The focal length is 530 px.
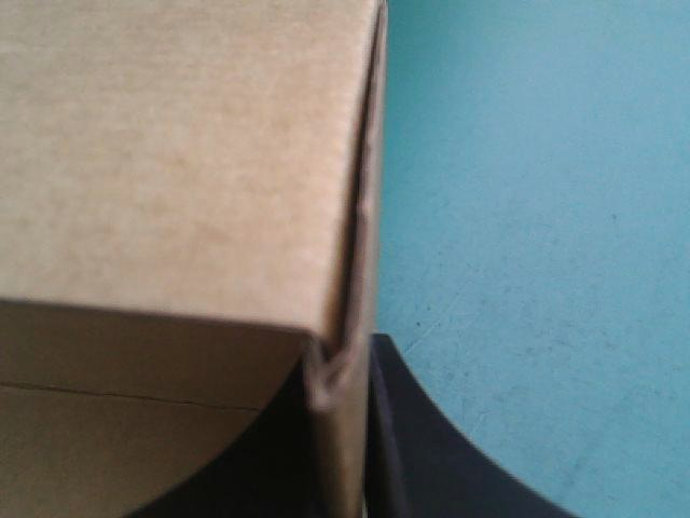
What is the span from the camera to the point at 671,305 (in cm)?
25.4

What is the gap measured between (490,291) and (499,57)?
0.507 feet

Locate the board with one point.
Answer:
(183, 151)

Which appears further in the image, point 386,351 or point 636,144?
point 636,144

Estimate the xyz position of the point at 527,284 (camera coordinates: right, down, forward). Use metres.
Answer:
(0.091, 0.025, 0.262)

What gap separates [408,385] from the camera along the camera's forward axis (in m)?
0.095

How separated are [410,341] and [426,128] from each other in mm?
126

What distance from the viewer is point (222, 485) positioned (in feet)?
0.215

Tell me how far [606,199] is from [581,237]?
2.8 centimetres

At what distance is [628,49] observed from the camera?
12.90 inches

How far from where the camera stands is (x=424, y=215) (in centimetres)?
28.3

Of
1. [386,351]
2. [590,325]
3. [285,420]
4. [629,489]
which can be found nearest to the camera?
[285,420]

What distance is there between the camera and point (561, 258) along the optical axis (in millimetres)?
268

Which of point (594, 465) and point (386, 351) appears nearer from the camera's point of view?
point (386, 351)

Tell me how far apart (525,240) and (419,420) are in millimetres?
207

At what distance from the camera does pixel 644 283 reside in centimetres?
25.9

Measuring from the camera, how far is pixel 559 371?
0.796 ft

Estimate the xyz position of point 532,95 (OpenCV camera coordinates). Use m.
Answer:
(0.111, -0.081, 0.315)
